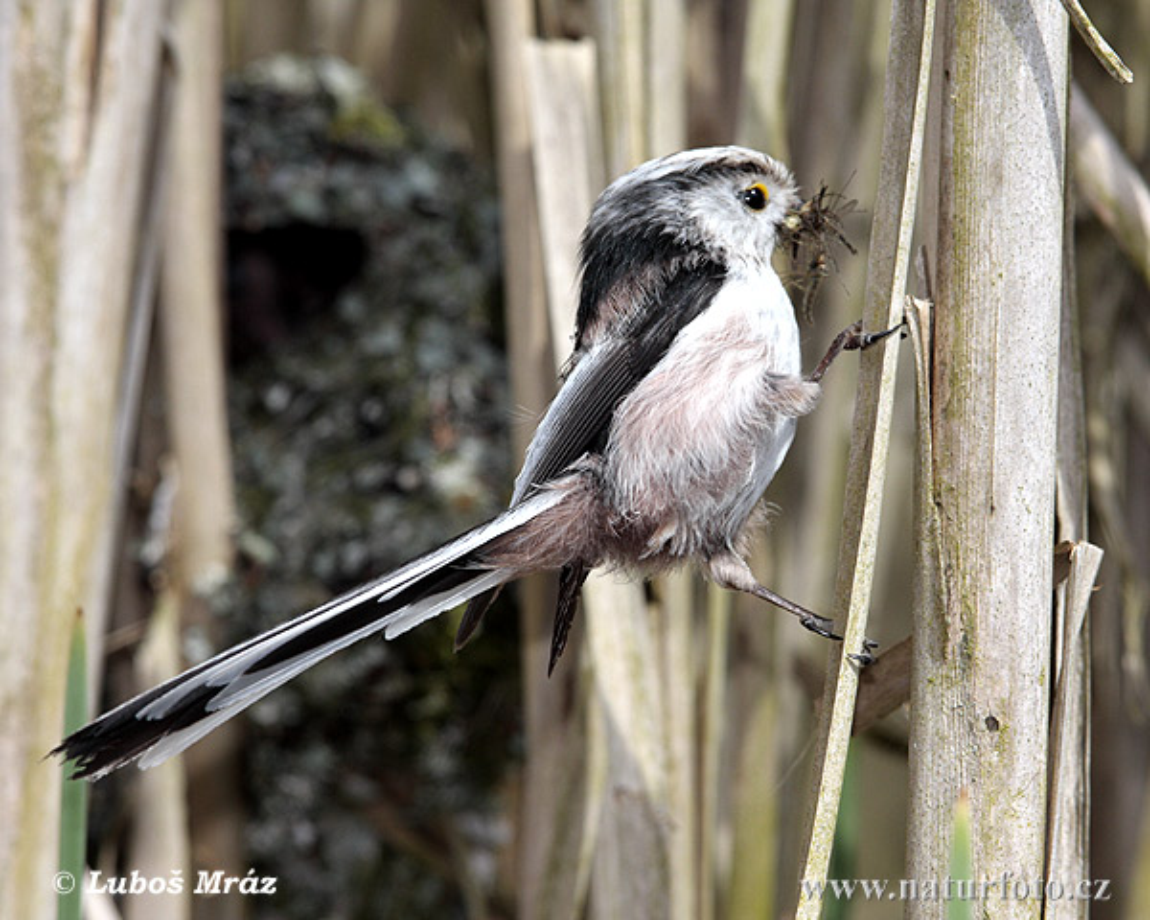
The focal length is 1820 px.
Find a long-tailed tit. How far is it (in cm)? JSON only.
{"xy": [595, 447], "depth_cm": 26.8}
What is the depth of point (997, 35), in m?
0.203
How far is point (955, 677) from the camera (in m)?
0.203
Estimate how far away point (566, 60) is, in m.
0.289
